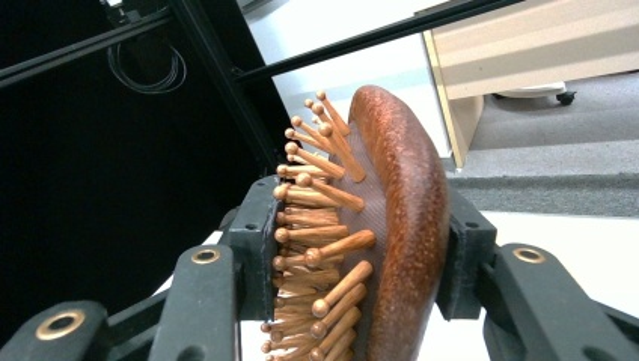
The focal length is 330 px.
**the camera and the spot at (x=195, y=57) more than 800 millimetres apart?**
Yes

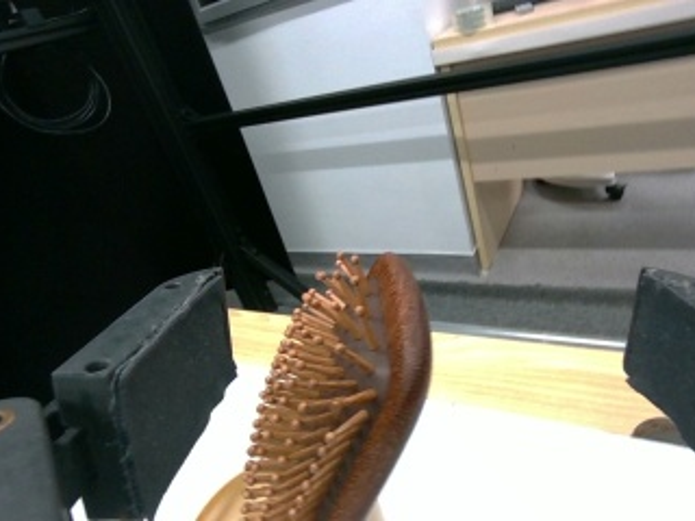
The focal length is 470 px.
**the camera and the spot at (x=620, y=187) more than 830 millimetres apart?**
Yes

